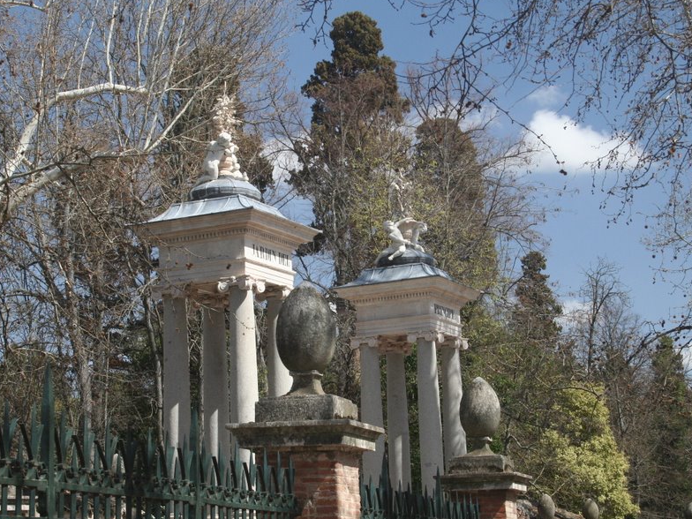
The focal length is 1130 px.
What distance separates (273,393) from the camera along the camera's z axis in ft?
64.4

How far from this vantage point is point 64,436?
17.1 feet

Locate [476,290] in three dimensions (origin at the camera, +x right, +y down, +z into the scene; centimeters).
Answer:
(271, 65, 2353)

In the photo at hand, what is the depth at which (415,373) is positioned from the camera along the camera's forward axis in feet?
101

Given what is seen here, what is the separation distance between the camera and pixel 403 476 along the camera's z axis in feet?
75.6

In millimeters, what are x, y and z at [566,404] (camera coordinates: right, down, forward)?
(6359, 4193, 32624)

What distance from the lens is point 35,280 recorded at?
10578 millimetres

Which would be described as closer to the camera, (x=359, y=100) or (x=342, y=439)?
(x=342, y=439)

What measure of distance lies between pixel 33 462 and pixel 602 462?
99.2 ft

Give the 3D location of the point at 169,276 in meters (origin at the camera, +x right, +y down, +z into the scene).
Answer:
(-3.10, 0.30, 19.74)

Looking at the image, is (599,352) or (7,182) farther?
(599,352)

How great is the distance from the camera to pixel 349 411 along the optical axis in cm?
764

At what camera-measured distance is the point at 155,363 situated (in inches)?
1218

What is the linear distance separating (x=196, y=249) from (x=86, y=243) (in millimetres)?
3468

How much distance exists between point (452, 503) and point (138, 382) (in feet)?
80.0

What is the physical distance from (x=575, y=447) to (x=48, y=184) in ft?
70.1

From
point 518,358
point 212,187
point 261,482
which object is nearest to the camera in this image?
point 261,482

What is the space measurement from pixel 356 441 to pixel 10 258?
12.0 feet

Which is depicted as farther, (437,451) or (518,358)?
(518,358)

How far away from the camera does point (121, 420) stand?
3173 cm

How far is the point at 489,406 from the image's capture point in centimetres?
1177

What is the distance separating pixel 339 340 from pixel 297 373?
24.4 m

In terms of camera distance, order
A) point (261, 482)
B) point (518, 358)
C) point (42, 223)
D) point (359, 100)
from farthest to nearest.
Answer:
point (359, 100) > point (518, 358) > point (42, 223) > point (261, 482)
